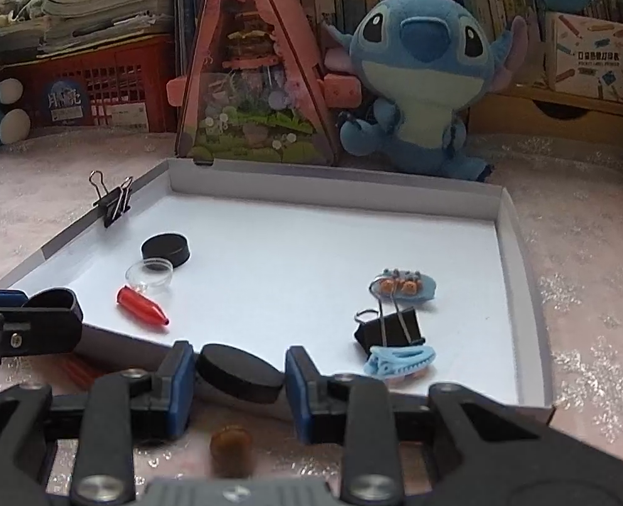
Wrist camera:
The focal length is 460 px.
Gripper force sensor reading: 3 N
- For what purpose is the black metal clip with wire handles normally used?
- It is normally used to hold sheets of paper together.
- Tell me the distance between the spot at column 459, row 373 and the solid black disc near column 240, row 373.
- Around 5.3 in, point to point.
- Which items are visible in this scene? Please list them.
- Gripper, black discs, white tray, binder clips, blue hair clips, red object, clear cap, plush toy, red basket
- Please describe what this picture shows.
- A gripper holds a black disc in front of a shallow white tray containing several small items, with a blue plush toy and other belongings in the background.
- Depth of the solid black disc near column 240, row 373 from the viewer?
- Roughly 5.6 in.
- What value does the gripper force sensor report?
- The gripper force sensor reports 3 N.
